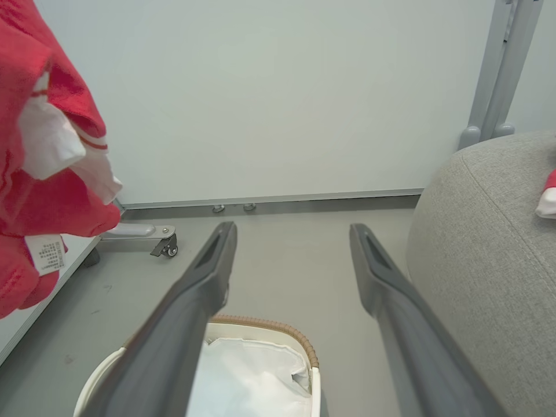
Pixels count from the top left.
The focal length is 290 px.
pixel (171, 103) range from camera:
64.3 centimeters
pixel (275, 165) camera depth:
71.2 centimeters
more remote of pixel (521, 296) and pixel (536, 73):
pixel (536, 73)
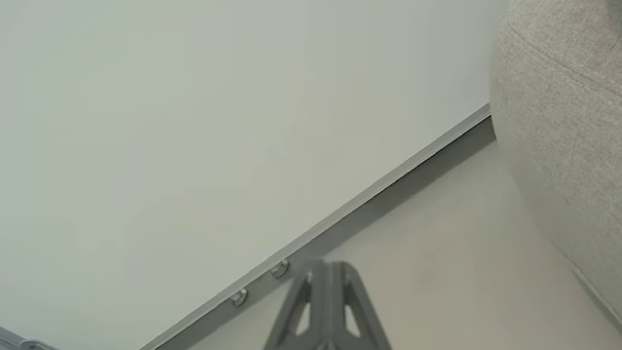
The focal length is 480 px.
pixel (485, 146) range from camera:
75.0 centimeters
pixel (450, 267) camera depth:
63.6 centimeters
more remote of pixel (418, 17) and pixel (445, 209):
pixel (445, 209)
